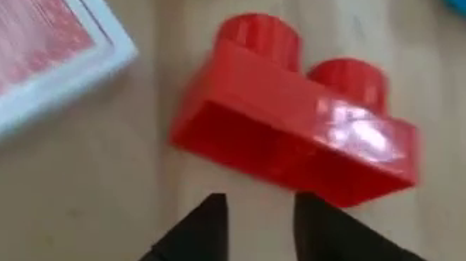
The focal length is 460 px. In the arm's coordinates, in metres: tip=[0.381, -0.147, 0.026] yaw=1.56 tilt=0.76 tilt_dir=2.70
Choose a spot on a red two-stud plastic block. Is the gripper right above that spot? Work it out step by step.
Red two-stud plastic block: pixel (301, 133)
Going straight down, the gripper lands at: (218, 220)
Error right in the image ≈ 0.009 m
Error up in the image ≈ 0.017 m
Image right, in the arm's axes = (cos(yaw), sin(yaw)) = (cos(1.56), sin(1.56)) = (0.011, 1.000)
Image up, in the arm's axes = (-sin(yaw), cos(yaw)) = (-1.000, 0.011)
Move = error right × image right + error up × image up = 0.009 × (0.011, 1.000) + 0.017 × (-1.000, 0.011) = (-0.017, 0.009) m
Target = tip + move = (0.381, -0.147) + (-0.017, 0.009) = (0.364, -0.138) m
Distance to move = √((-0.017)² + 0.009²) = 0.019 m
Lined up (within 0.02 m)? 0.019 < 0.02, so yes
